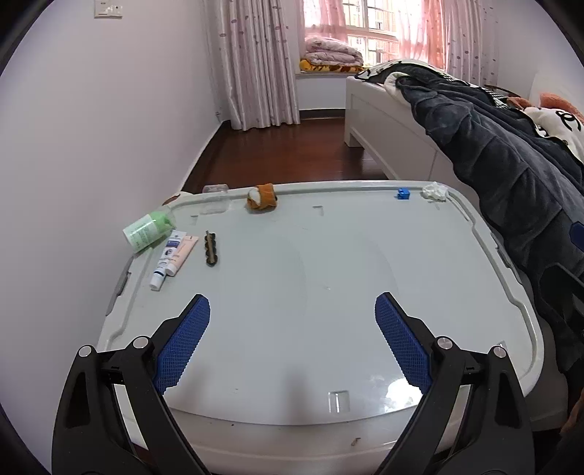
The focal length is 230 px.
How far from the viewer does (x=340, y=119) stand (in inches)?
72.74

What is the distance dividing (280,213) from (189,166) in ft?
3.254

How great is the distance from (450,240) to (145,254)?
0.517 metres

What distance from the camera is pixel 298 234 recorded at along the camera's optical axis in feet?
1.125

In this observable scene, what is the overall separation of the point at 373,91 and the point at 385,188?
0.710m

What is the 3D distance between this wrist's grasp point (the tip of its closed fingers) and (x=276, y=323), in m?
0.133

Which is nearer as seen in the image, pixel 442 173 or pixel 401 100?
pixel 442 173

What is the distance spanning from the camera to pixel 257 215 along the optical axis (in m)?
0.379

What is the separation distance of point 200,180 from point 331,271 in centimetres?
117.8

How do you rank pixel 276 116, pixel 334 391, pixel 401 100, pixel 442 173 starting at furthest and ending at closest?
pixel 276 116, pixel 401 100, pixel 442 173, pixel 334 391

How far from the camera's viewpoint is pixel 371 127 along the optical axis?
3.206 ft

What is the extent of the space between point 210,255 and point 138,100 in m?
0.751

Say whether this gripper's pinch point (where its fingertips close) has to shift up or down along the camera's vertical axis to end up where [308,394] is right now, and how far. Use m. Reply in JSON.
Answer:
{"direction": "down", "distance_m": 0.123}

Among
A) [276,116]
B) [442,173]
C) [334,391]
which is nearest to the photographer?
[334,391]

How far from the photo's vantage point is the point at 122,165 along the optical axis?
0.540 meters

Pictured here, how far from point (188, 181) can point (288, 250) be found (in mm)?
980

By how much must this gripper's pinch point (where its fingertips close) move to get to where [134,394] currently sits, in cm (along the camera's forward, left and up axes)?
(-9.0, 4.6, -1.1)

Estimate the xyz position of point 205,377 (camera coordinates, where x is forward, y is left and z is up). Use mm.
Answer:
(198, 96, -154)

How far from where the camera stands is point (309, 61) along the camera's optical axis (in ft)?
4.804

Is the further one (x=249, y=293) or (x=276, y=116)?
(x=276, y=116)

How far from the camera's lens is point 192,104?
43.07 inches

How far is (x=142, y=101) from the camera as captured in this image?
598 mm

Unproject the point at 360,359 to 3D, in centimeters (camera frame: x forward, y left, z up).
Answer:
(20.7, -7.1, -13.0)

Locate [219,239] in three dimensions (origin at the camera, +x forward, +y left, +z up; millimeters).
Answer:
(347, 119, -4)

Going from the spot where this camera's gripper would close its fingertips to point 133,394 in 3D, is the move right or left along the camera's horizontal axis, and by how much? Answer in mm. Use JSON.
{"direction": "left", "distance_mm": 47}

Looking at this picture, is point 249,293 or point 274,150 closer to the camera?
point 249,293

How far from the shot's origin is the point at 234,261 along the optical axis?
1.028ft
